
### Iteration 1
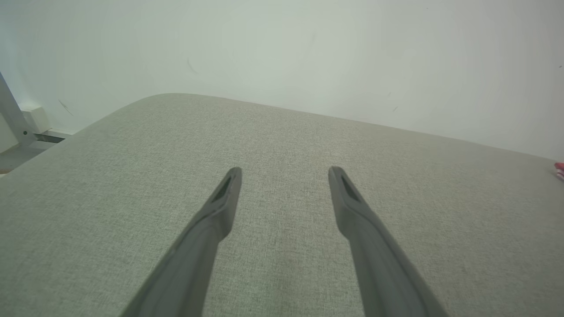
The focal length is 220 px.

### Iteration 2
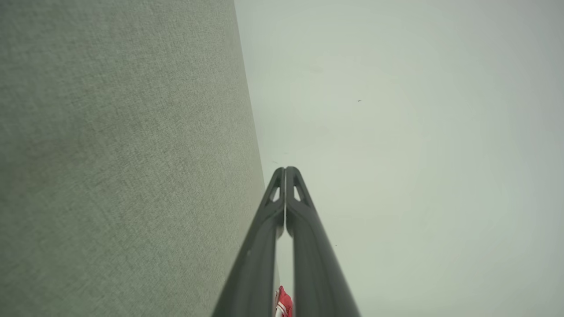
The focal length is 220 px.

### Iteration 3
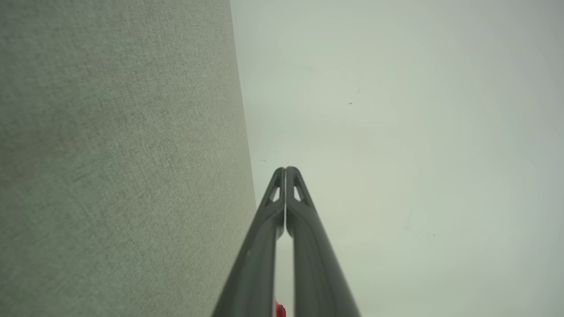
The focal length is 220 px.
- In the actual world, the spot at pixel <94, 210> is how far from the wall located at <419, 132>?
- ~58.2 cm
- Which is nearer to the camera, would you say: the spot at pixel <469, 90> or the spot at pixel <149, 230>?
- the spot at pixel <149, 230>
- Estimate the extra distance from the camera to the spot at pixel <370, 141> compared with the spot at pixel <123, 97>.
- ~37.1 cm
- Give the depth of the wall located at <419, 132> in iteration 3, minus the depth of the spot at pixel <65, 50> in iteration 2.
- 38.4 cm
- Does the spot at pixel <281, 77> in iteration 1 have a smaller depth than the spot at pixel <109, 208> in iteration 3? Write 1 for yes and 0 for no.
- 0
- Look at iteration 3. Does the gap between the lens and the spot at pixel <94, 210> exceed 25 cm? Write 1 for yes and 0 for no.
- 0
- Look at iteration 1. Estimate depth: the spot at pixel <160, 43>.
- ~55.1 cm
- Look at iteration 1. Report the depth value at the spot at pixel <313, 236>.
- ~20.1 cm
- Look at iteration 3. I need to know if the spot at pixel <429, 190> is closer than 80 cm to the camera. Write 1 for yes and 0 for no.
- 1
